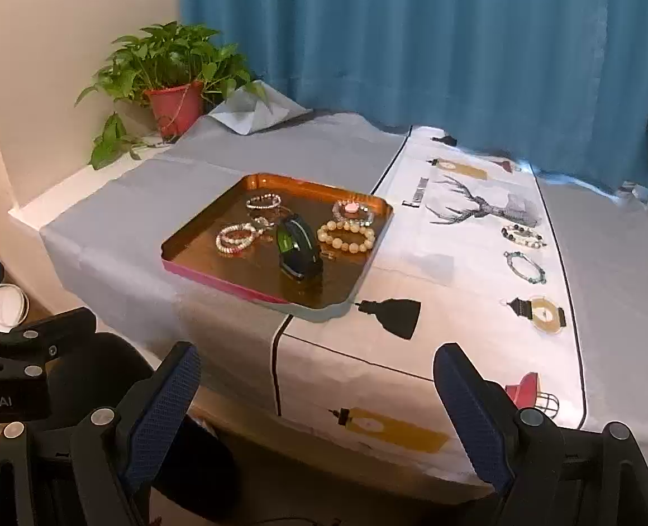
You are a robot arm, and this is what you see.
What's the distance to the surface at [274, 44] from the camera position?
Roughly 738 mm.
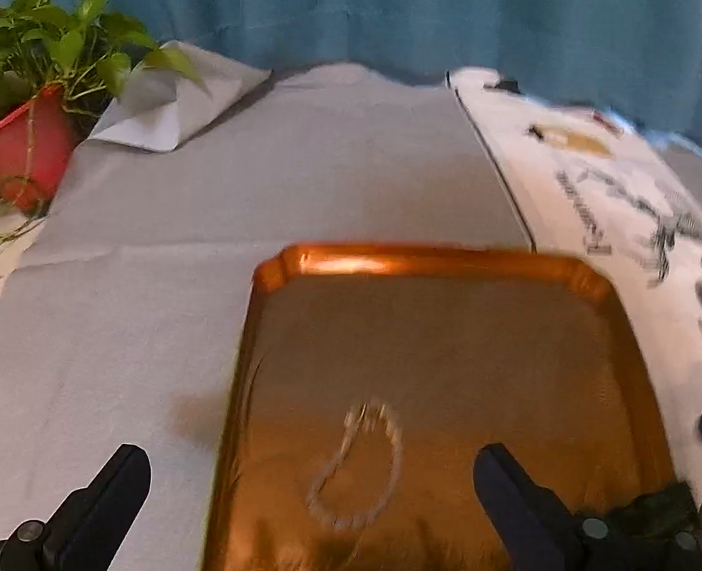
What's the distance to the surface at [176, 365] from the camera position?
Roughly 217 mm.
